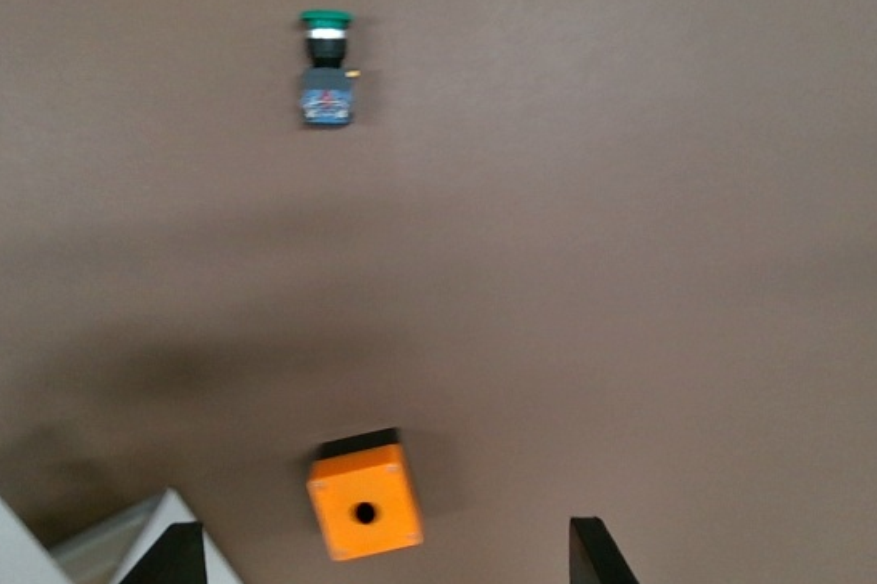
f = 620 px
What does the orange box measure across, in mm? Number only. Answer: 80
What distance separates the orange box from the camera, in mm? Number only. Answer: 497
